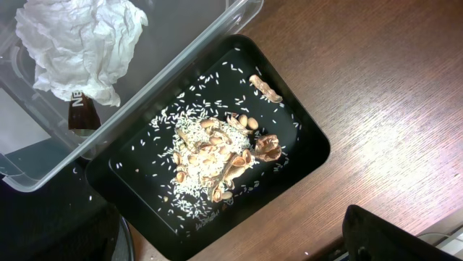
Along the direction of approach, how far does the tissue lie ahead of the tips?
1) 33.0 centimetres
2) 18.5 centimetres
3) 10.4 centimetres
2
how much to move the arm left or right and up or down so it lines up with the tissue
1) right: 15.7 centimetres, up: 6.1 centimetres
2) left: 15.7 centimetres, down: 6.1 centimetres
3) left: 15.7 centimetres, up: 6.1 centimetres
4) right: 15.7 centimetres, down: 6.1 centimetres
3
